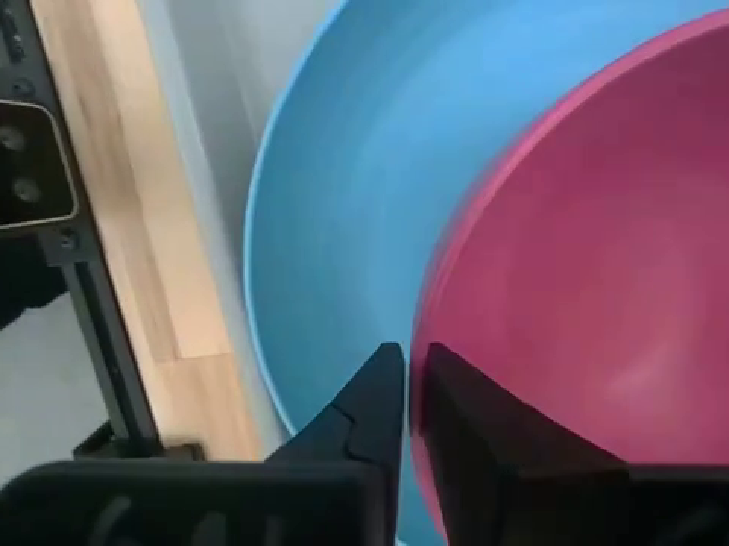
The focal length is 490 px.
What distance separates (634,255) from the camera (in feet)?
0.473

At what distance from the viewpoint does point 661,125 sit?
12.1 cm

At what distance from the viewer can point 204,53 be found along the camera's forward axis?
182mm

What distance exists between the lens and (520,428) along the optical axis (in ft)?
0.219

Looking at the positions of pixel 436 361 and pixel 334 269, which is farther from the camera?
pixel 334 269

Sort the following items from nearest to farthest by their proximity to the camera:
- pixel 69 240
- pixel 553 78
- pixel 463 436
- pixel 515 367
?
pixel 463 436 < pixel 515 367 < pixel 553 78 < pixel 69 240

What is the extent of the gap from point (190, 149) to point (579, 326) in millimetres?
148

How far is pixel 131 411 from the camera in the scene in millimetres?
254

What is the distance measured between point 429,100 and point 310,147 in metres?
0.050

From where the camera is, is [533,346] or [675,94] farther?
[533,346]

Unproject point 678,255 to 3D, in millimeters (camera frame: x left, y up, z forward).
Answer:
(-92, 5, 144)

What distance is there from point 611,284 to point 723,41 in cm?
7.1

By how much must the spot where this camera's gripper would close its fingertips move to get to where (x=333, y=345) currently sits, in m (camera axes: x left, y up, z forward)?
(0.023, -0.011, 0.095)

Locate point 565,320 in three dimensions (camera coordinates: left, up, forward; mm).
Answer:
(-60, -14, 146)

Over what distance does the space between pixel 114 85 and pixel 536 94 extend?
0.541 ft

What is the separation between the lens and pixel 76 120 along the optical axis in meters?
0.201

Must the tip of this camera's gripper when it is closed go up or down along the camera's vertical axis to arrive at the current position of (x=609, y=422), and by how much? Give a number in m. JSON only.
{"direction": "down", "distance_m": 0.026}

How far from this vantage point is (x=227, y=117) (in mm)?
190

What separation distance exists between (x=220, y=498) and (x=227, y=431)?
0.700 feet

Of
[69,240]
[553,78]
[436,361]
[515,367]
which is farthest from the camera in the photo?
[69,240]

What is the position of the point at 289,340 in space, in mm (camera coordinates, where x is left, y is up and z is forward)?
(29, -26, 191)

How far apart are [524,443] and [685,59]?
0.288 ft

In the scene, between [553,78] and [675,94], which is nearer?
[675,94]

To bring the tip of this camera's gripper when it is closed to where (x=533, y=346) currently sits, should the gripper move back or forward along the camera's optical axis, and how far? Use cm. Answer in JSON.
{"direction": "forward", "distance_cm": 3.5}

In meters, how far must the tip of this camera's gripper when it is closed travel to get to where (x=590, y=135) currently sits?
0.070

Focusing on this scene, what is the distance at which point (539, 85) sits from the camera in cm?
18.2

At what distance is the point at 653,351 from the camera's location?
0.152 metres
